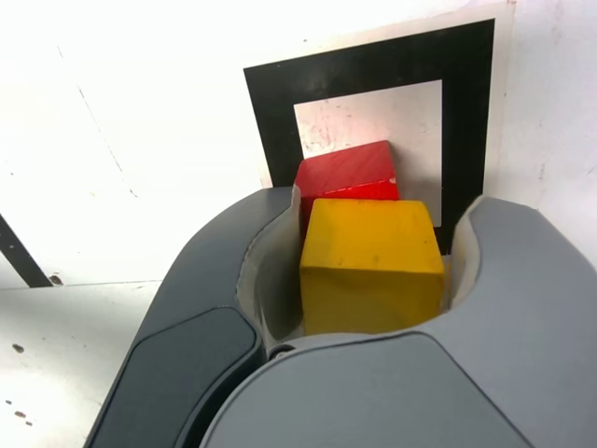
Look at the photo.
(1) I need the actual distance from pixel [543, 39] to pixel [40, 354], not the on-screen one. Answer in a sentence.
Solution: The distance from pixel [543, 39] to pixel [40, 354] is 15 inches.
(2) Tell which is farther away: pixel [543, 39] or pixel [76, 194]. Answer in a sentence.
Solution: Out of pixel [543, 39] and pixel [76, 194], the one further from the camera is pixel [76, 194].
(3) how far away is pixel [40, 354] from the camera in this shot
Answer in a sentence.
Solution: The picture puts pixel [40, 354] at a depth of 12 inches.
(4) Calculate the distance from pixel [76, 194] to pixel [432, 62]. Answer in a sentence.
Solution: A straight line from pixel [76, 194] to pixel [432, 62] would be 8 inches long.
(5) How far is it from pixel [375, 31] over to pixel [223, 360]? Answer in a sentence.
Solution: The real-world distance between pixel [375, 31] and pixel [223, 360] is approximately 5 inches.
